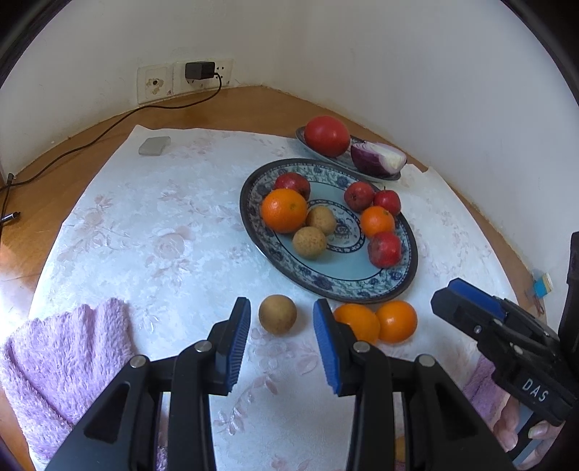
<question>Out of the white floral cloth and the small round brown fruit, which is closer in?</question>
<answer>the small round brown fruit</answer>
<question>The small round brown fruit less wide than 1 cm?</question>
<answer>nope</answer>
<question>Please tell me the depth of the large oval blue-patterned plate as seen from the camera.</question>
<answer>around 16.2 cm</answer>
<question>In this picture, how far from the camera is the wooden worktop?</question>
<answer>around 41.3 cm</answer>
